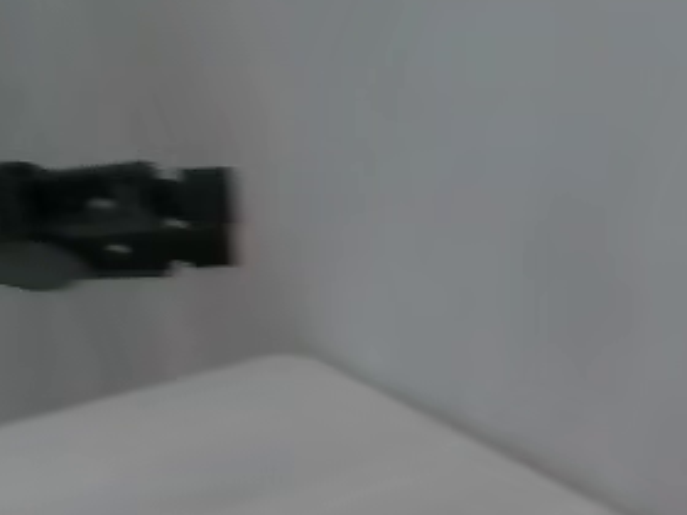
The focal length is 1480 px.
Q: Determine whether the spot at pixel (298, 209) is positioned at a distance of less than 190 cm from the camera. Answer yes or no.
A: Yes.
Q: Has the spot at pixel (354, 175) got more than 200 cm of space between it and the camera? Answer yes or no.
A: No.
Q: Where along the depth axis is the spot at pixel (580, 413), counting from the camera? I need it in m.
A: 0.761 m.
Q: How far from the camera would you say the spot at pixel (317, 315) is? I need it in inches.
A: 37.7 in.
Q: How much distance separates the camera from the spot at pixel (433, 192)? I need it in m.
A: 0.824 m.
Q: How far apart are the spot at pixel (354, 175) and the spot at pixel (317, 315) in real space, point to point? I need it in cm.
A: 11.5 cm.
